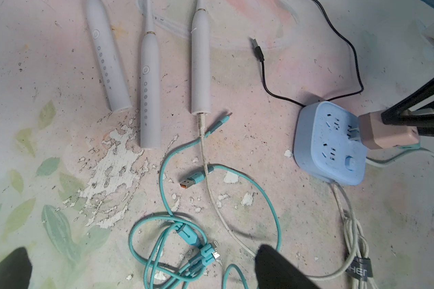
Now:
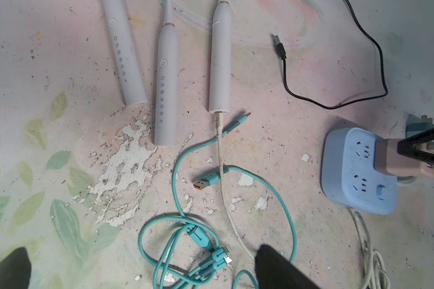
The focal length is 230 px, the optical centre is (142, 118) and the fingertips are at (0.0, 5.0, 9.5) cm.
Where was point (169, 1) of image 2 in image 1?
[149, 11]
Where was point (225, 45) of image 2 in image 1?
[204, 50]
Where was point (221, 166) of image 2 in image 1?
[206, 165]
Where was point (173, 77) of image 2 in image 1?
[155, 82]
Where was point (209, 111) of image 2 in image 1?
[192, 113]
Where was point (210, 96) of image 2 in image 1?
[192, 98]
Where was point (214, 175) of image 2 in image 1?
[199, 174]
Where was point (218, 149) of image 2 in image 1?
[202, 149]
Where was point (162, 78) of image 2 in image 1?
[145, 83]
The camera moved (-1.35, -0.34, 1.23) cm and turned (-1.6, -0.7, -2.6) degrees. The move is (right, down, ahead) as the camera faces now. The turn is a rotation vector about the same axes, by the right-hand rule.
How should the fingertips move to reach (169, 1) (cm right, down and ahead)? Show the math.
Match in image 1: (149, 11)
Lens distortion: small
With the camera's turn undone = (149, 11) rotated by (1.6, 0.7, 2.6) degrees = (157, 4)
Disparity in x = 157 − 169 = -12 px
Pixels from centre = 157 − 142 = 15 px
Depth = (focal length × move right − pixels from centre × move ahead) ÷ disparity = (230 × (-1.35) − 15 × 1.23) ÷ (-12) = (-310.5 − 18.45) ÷ (-12) = -328.95 ÷ (-12) = 27.4 cm
Right of the camera ≈ 3.3 cm
Down from the camera ≈ -13.1 cm
Offset = (right, down, depth) − fingertips = (3.3, -13.1, 27.4) − (0.0, 5.0, 9.5) = (3.3, -18.1, 17.9) cm
Is that point where the fingertips would close? no
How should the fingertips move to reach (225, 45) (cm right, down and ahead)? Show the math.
Match in image 1: (204, 50)
Lens distortion: small
With the camera's turn undone = (204, 50) rotated by (1.6, 0.7, 2.6) degrees = (211, 46)
Disparity in x = 211 − 225 = -14 px
Pixels from centre = 211 − 142 = 69 px
Depth = (focal length × move right − pixels from centre × move ahead) ÷ disparity = (230 × (-1.35) − 69 × 1.23) ÷ (-14) = (-310.5 − 84.87) ÷ (-14) = -395.37 ÷ (-14) = 28.2 cm
Right of the camera ≈ 10.2 cm
Down from the camera ≈ -8.4 cm
Offset = (right, down, depth) − fingertips = (10.2, -8.4, 28.2) − (0.0, 5.0, 9.5) = (10.2, -13.4, 18.7) cm
Is that point where the fingertips would close? no
